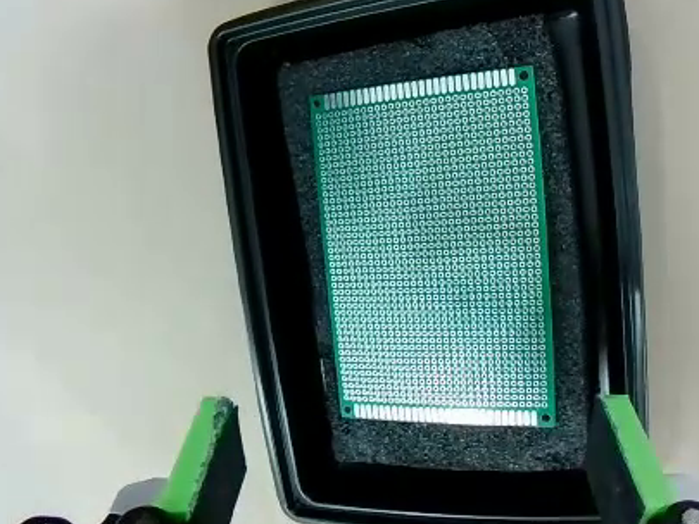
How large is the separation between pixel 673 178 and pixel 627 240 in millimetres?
37

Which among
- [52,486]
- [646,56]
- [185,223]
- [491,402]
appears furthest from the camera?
[52,486]

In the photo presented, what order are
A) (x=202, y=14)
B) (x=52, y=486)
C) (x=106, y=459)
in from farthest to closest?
(x=52, y=486)
(x=106, y=459)
(x=202, y=14)

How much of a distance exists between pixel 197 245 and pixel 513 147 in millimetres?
139

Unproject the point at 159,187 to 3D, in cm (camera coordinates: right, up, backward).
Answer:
(-8.4, 3.2, -26.4)

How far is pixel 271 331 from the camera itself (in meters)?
0.224

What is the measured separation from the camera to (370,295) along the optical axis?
0.724ft

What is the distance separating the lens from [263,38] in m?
0.203

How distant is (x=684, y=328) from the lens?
18.9cm

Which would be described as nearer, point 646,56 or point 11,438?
point 646,56

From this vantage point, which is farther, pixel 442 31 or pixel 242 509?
pixel 242 509

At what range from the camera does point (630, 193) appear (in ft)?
0.533

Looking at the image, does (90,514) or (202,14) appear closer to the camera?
(202,14)

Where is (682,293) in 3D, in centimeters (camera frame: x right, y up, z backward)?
(11.1, -1.2, -18.7)

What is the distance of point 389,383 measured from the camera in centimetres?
22.4

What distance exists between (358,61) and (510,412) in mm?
133

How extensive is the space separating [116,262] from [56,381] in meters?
0.094

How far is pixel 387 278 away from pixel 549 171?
6.7 centimetres

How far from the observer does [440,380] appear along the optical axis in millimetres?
216

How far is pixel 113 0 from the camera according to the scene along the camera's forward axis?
0.850ft

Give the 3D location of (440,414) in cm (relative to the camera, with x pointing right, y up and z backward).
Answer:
(3.2, -5.5, -21.6)

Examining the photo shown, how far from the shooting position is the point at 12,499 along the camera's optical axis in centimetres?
37.2

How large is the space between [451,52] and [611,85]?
2.26 inches
